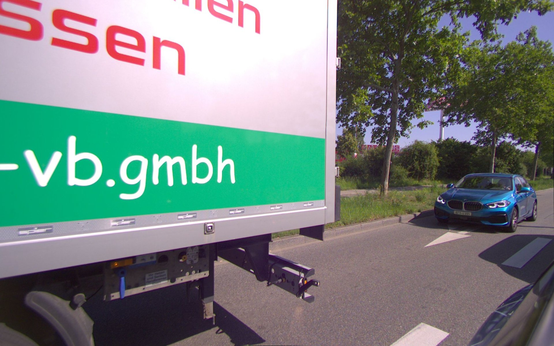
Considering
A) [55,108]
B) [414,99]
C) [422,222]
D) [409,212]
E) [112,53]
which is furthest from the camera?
[414,99]

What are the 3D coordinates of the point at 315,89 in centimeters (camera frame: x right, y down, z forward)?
(31, -57, 211)

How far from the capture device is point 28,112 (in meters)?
1.13

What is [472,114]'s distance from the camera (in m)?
23.2

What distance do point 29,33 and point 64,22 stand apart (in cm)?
17

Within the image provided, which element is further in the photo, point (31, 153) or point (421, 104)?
point (421, 104)

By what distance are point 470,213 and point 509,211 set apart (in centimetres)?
79

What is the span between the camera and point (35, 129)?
1.19 m

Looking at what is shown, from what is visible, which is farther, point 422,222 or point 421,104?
point 421,104

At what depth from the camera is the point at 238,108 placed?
1613 mm

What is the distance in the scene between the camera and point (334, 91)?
2339 millimetres

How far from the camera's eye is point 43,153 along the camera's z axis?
1149mm

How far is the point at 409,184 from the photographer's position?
82.3 ft

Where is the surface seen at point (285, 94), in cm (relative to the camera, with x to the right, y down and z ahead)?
(9, -52, 205)

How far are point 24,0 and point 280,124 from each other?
1286 millimetres

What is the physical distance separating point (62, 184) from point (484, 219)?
28.1 feet

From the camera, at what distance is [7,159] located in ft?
3.61

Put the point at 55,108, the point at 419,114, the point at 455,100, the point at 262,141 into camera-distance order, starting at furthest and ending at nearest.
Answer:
the point at 455,100, the point at 419,114, the point at 262,141, the point at 55,108

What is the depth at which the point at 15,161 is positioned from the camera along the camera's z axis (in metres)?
1.11

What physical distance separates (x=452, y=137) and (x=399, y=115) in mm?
27870

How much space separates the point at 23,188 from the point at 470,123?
28.4 meters

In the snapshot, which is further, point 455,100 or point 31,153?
point 455,100

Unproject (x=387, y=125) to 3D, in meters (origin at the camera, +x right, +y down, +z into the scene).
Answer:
(5.52, -2.06, 13.80)
